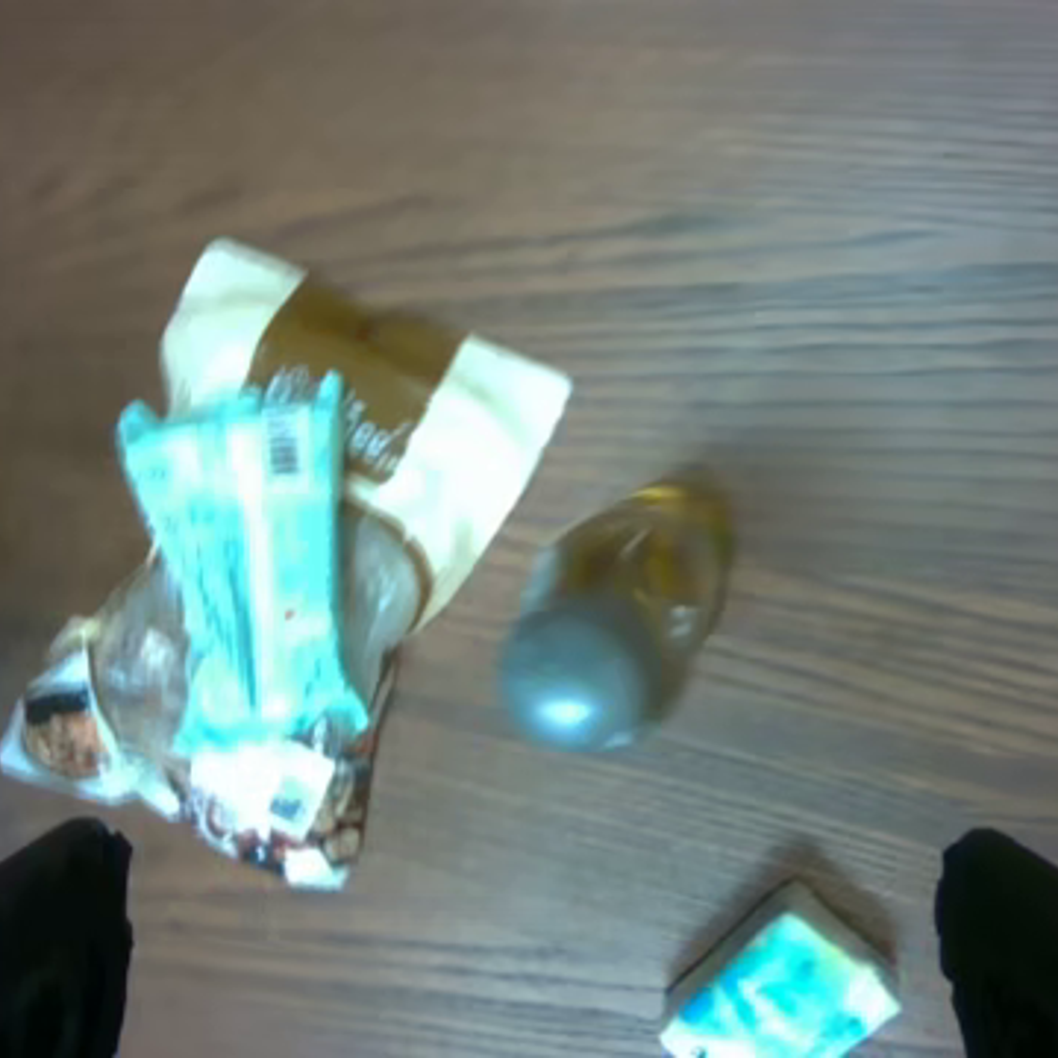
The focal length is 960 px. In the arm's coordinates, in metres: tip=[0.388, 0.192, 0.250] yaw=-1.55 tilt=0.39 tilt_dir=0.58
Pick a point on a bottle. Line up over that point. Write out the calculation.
Bottle: pixel (621, 601)
Spot straight below the gripper: (672, 636)
Error right in the image ~ -0.011 m
Error up in the image ~ 0.007 m
Image right, in the arm's axes = (cos(yaw), sin(yaw)) = (cos(-1.55), sin(-1.55)) = (0.021, -1.000)
Image up, in the arm's axes = (-sin(yaw), cos(yaw)) = (1.000, 0.021)
Move = error right * image right + error up * image up = -0.011 * (0.021, -1.000) + 0.007 * (1.000, 0.021) = (0.007, 0.011) m
New position = tip + move = (0.388, 0.192) + (0.007, 0.011) = (0.395, 0.203) m
Distance to move = sqrt(0.007**2 + 0.011**2) = 0.013 m
Lined up before the move (within 0.02 m)? 0.013 < 0.02, so yes
